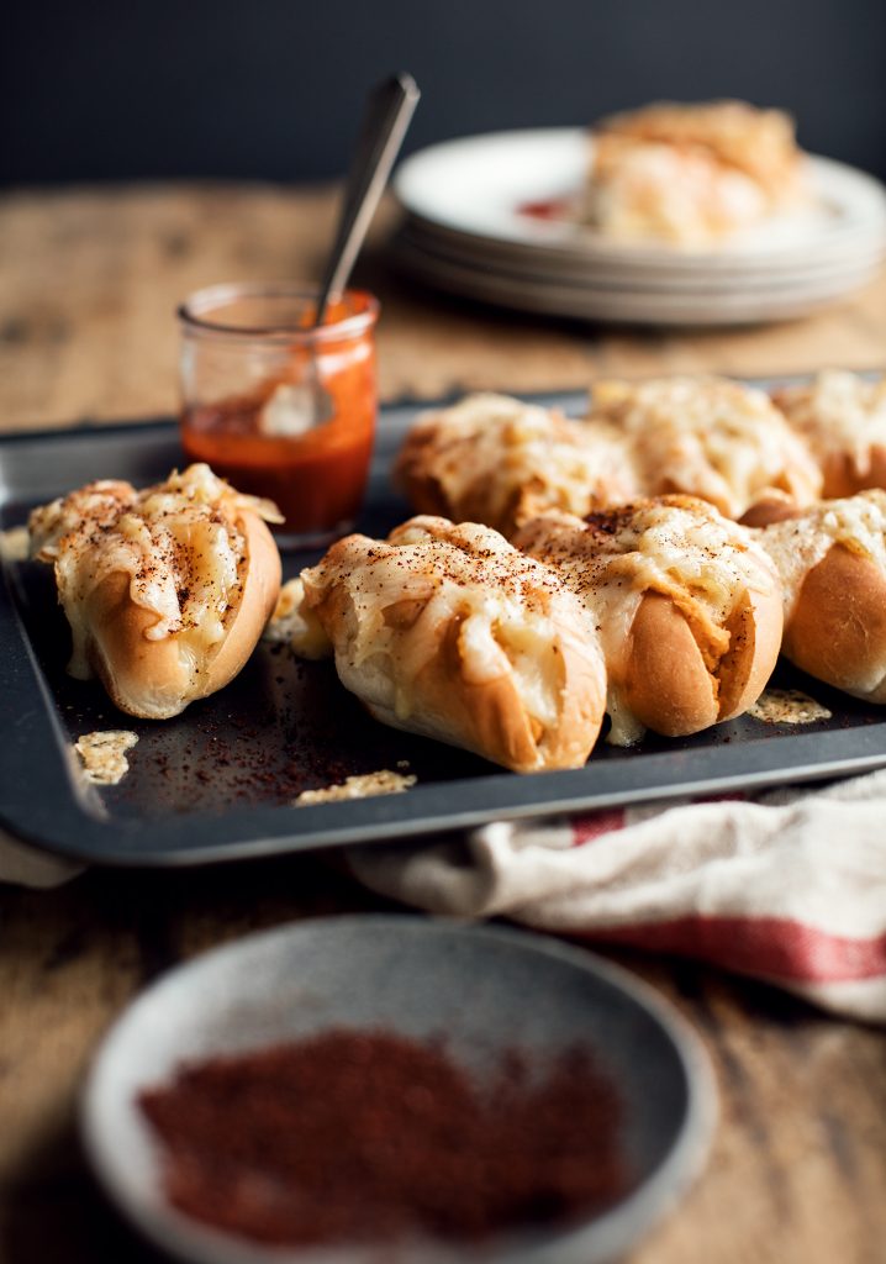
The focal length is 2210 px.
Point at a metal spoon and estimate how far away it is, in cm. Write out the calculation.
Location: (348, 246)
Opposite edges: (288, 432), (401, 75)
Apparent span = sqrt((401 - 288)^2 + (432 - 75)^2) = 374 px
Actual span: about 13.3 cm
Distance = focal length * actual span / apparent span = 2210 * 13.3 / 374 = 78.6 cm
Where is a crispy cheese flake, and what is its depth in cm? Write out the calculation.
Location: (358, 788)
Opposite edges: (294, 800), (415, 778)
Apparent span = sqrt((415 - 294)^2 + (800 - 778)^2) = 123 px
Actual span: about 3.4 cm
Distance = focal length * actual span / apparent span = 2210 * 3.4 / 123 = 61.1 cm
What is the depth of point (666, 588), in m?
0.620
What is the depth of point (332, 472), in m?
0.765
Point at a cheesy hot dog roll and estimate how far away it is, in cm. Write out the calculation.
Location: (462, 641)
Opposite edges: (322, 561), (597, 725)
Apparent span = sqrt((597 - 322)^2 + (725 - 561)^2) = 320 px
Actual span: about 8.8 cm
Distance = focal length * actual span / apparent span = 2210 * 8.8 / 320 = 60.8 cm
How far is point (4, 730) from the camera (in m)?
0.591
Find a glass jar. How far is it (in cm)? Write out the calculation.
Location: (281, 401)
Opposite edges: (240, 284), (332, 537)
Apparent span = sqrt((332 - 240)^2 + (537 - 284)^2) = 269 px
Actual span: about 9.3 cm
Distance = focal length * actual span / apparent span = 2210 * 9.3 / 269 = 76.4 cm
